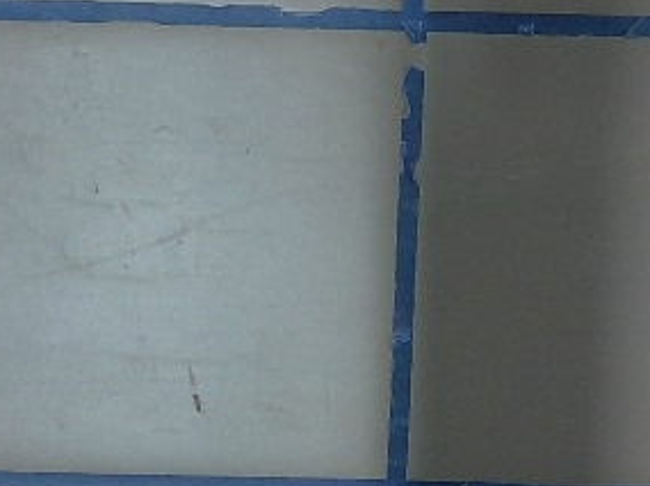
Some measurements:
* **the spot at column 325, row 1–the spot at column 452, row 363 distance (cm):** 19.2
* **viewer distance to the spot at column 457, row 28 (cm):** 49.3
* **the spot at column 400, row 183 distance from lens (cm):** 51.3
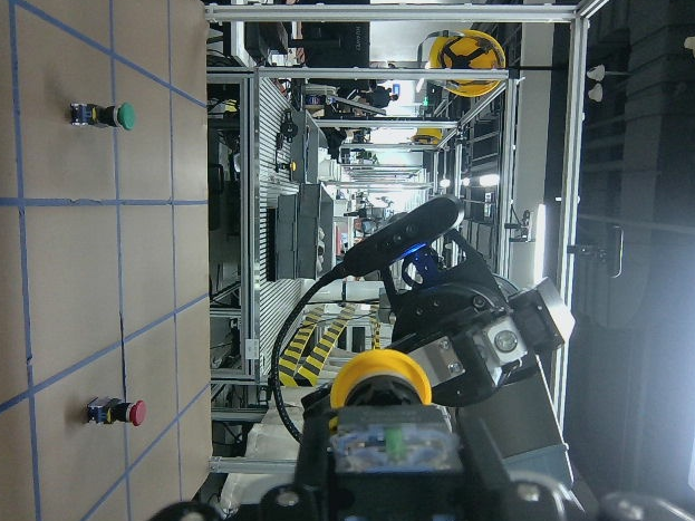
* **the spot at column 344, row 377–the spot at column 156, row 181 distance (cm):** 93.2
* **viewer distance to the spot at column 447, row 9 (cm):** 120.5
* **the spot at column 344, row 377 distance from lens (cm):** 19.6
